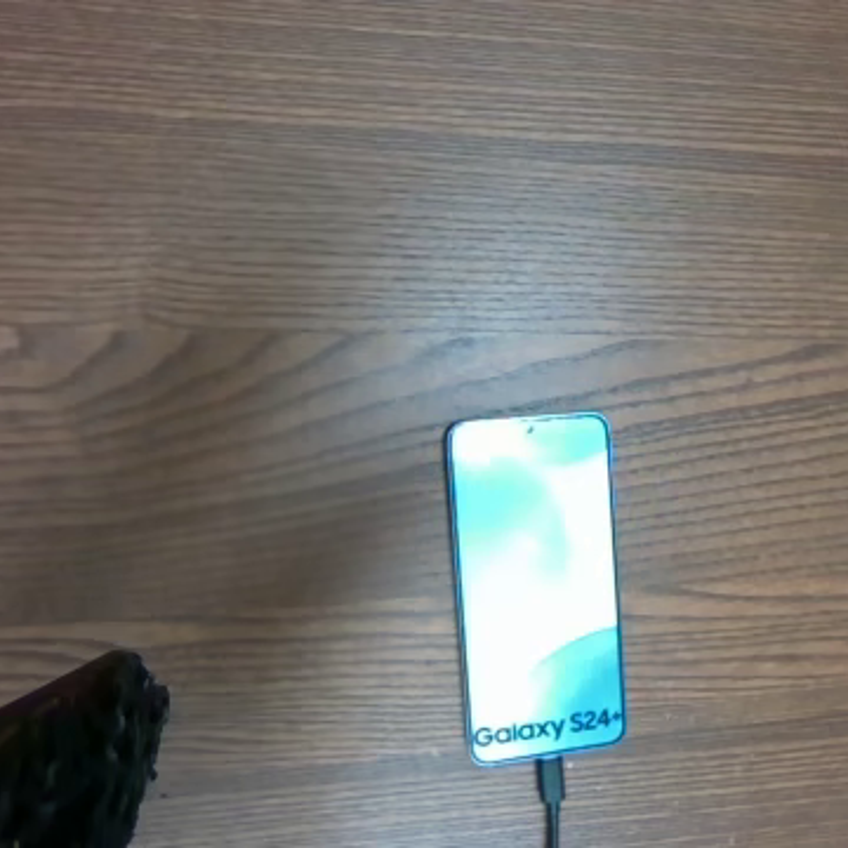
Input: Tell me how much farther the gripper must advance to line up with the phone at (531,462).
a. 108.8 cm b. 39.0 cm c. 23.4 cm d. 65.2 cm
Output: c. 23.4 cm
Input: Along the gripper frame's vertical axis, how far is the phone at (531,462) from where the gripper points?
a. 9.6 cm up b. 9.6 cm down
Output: b. 9.6 cm down
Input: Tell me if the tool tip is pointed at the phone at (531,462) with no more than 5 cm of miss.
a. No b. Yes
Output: a. No
